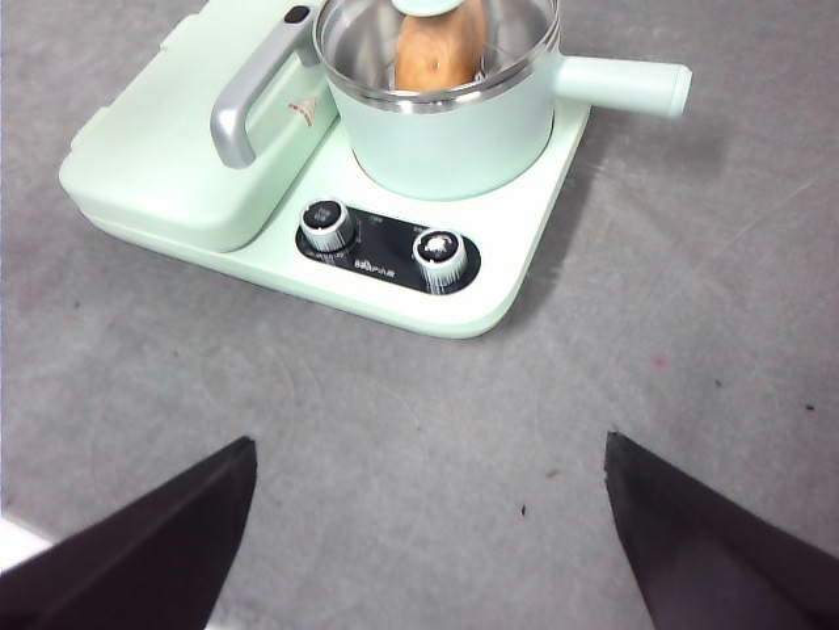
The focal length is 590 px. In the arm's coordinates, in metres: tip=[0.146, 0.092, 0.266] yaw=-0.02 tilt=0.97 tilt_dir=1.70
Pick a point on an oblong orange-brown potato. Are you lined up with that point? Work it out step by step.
Oblong orange-brown potato: pixel (435, 53)
Going straight down, the gripper lands at: (521, 615)
Offset right in the picture ≈ -0.021 m
Offset up in the picture ≈ 0.306 m
Picture right, in the arm's axes = (cos(yaw), sin(yaw)) = (cos(-0.02), sin(-0.02)) = (1.000, -0.020)
Picture up, in the arm's axes = (-sin(yaw), cos(yaw)) = (0.020, 1.000)
Move = offset right · picture right + offset up · picture up = -0.021 · (1.000, -0.020) + 0.306 · (0.020, 1.000) = (-0.015, 0.306) m
Goal = tip + move = (0.146, 0.092) + (-0.015, 0.306) = (0.131, 0.398) m
Distance to move = √((-0.015)² + 0.306²) = 0.306 m
Lined up (within 0.02 m)? 0.306 ≥ 0.02, so no
